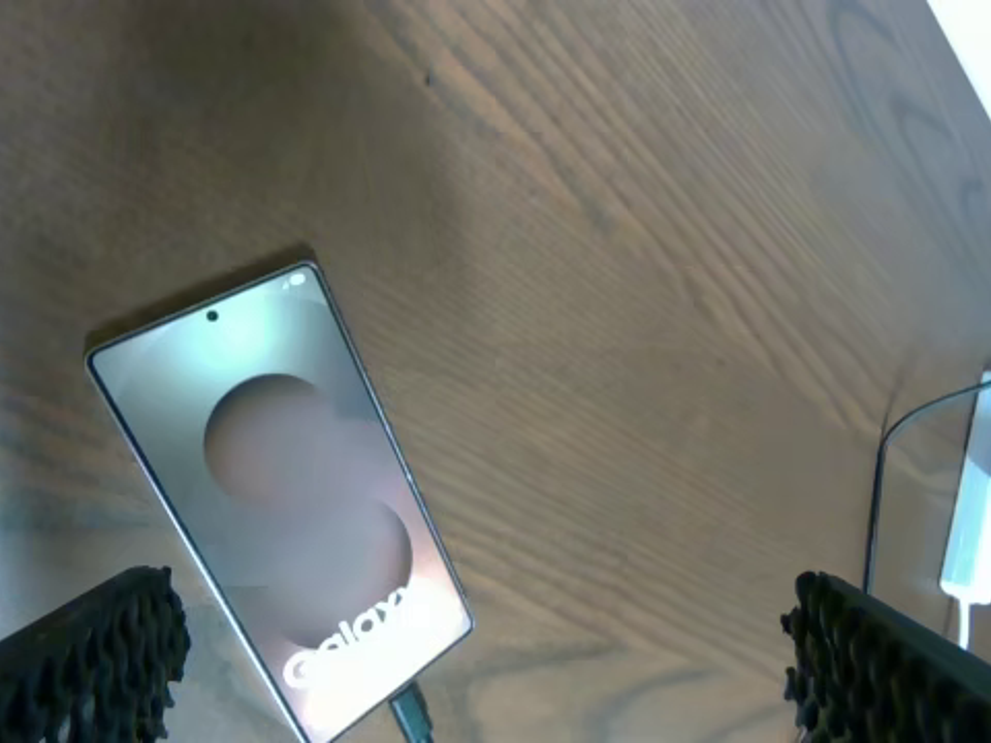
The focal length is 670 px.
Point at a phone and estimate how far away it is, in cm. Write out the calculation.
Location: (236, 389)
Edges: (193, 552), (401, 460)
Span in pixels = sqrt((401 - 193)^2 + (552 - 460)^2) = 227 px
True span: about 7.6 cm
Depth = focal length * true span / span in pixels = 670 * 7.6 / 227 = 22.4 cm
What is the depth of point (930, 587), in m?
0.561
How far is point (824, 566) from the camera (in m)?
0.459
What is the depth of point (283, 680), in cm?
23.2
